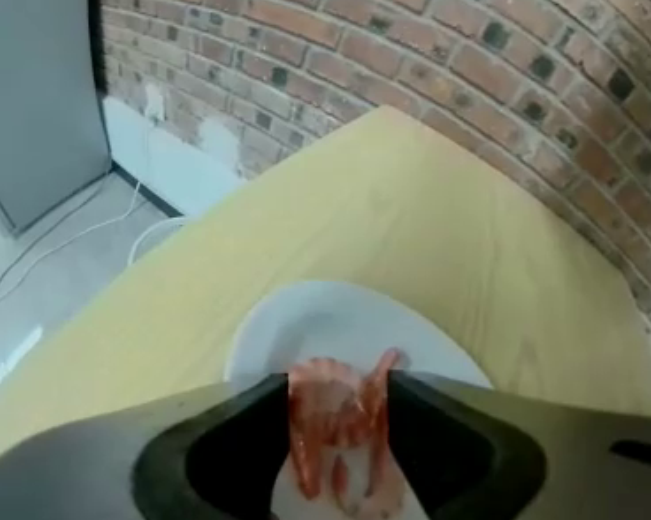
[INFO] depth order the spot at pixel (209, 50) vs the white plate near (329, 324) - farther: The spot at pixel (209, 50).
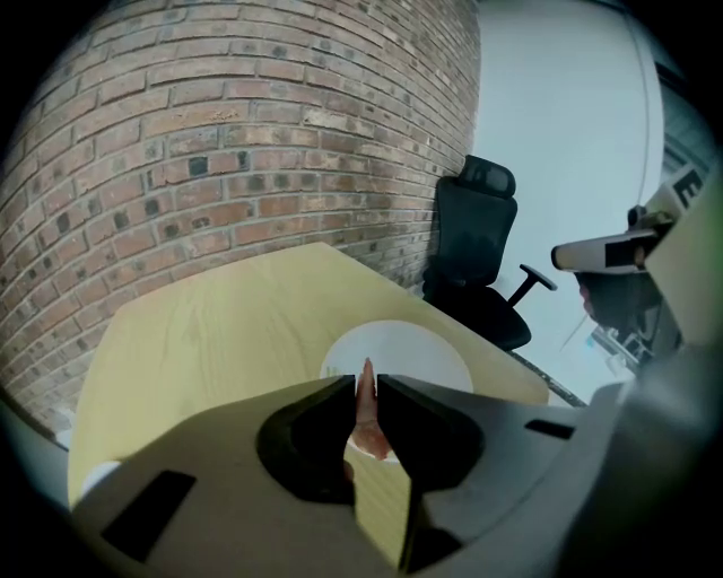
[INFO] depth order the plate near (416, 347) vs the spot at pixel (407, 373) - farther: The plate near (416, 347).
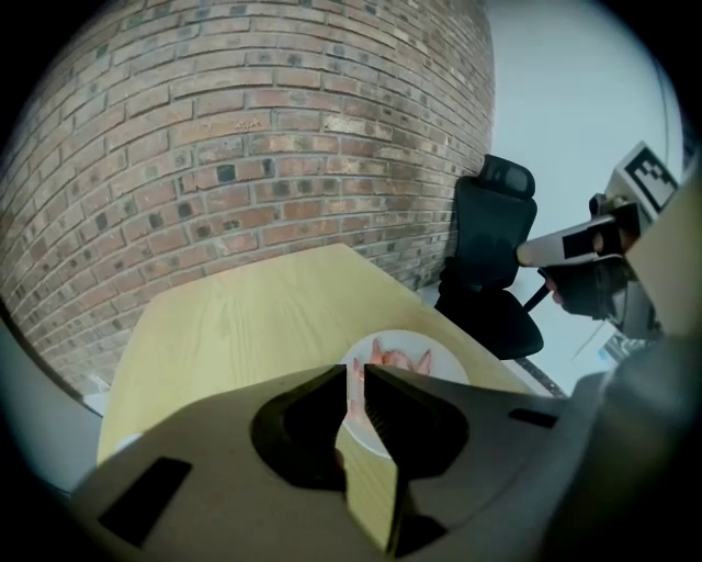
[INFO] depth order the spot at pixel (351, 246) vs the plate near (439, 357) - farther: The spot at pixel (351, 246).
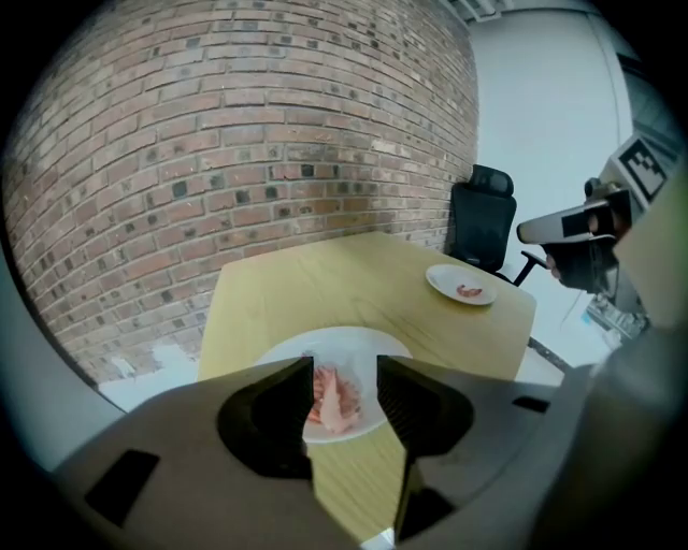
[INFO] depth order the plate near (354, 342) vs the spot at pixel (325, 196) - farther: The spot at pixel (325, 196).
